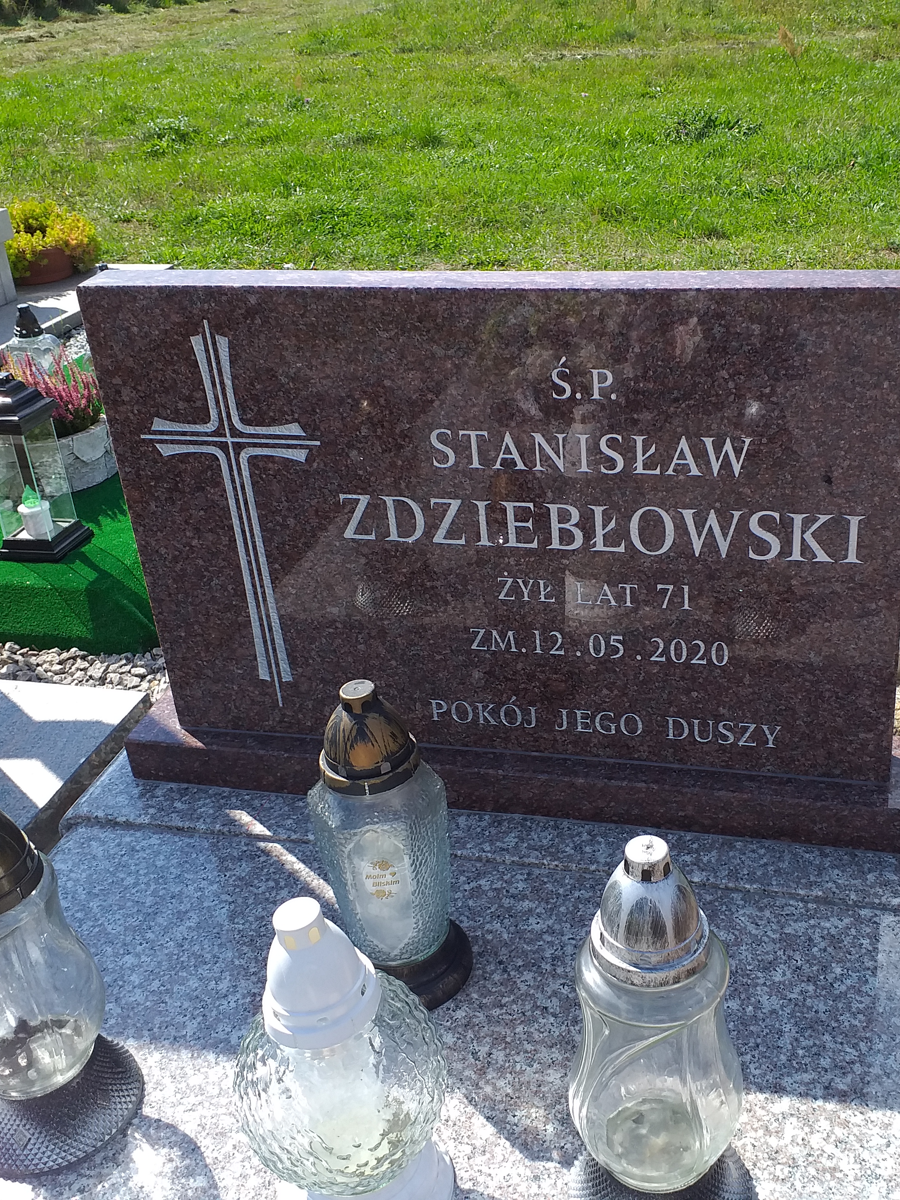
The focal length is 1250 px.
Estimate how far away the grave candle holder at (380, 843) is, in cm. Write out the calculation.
Edge pixels: (363, 679), (429, 1009)
True span ≈ 31.8 cm
Apparent span = √((429 - 363)² + (1009 - 679)²) = 337 px
Distance from the camera = focal length × true span / apparent span = 1250 × 31.8 / 337 = 118.0 cm
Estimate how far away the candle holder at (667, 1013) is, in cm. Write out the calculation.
Edge pixels: (653, 835), (653, 1192)
True span ≈ 26.7 cm
Apparent span = 1192 - 835 = 357 px
Distance from the camera = focal length × true span / apparent span = 1250 × 26.7 / 357 = 93.5 cm
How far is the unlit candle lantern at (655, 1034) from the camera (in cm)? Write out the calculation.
Edge pixels: (657, 836), (655, 1192)
True span ≈ 26.6 cm
Apparent span = √((657 - 655)² + (1192 - 836)²) = 356 px
Distance from the camera = focal length × true span / apparent span = 1250 × 26.6 / 356 = 93.4 cm
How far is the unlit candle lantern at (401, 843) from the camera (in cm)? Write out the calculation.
Edge pixels: (349, 681), (425, 1007)
True span ≈ 31.7 cm
Apparent span = √((425 - 349)² + (1007 - 681)²) = 335 px
Distance from the camera = focal length × true span / apparent span = 1250 × 31.7 / 335 = 118.3 cm
